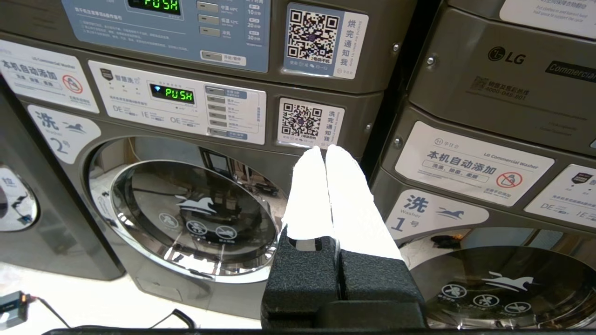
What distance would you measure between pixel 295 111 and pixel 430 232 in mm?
350

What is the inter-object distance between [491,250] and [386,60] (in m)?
0.43

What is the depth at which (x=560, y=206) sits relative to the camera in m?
0.46

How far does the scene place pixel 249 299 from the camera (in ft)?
3.30

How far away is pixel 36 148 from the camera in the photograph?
2.334ft

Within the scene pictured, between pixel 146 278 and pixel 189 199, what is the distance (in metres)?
0.53

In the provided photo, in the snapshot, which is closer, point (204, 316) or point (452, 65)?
point (452, 65)

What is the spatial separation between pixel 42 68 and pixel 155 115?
0.19m

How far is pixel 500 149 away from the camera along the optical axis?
424 millimetres

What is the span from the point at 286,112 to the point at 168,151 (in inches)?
10.41

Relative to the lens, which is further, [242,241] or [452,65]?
[242,241]

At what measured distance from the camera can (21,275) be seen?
3.804 ft

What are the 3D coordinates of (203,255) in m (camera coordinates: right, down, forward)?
(-0.272, 0.251, 0.860)

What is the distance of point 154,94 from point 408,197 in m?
0.46

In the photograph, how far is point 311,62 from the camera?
41.4cm

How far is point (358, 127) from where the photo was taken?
49.1 centimetres

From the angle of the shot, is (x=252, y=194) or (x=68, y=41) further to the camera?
(x=252, y=194)

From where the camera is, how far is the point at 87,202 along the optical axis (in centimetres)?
78.1

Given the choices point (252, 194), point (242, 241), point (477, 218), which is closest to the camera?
point (477, 218)

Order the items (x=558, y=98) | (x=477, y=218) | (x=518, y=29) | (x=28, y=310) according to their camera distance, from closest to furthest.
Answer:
1. (x=518, y=29)
2. (x=558, y=98)
3. (x=477, y=218)
4. (x=28, y=310)

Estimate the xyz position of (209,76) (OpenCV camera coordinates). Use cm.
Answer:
(-13.3, -13.4, 44.8)

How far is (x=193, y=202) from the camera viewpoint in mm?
700

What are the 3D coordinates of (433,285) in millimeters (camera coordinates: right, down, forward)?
(317, 281, 709)
